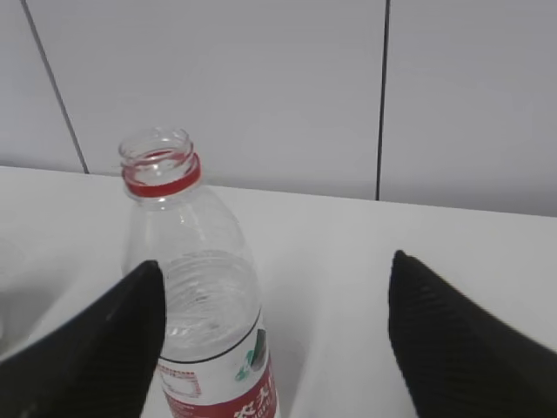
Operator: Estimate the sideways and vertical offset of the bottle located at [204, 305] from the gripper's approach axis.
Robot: You'd move 0.031 m left and 0.051 m down.
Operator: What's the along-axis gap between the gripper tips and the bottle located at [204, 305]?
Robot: Approx. 0.055 m.
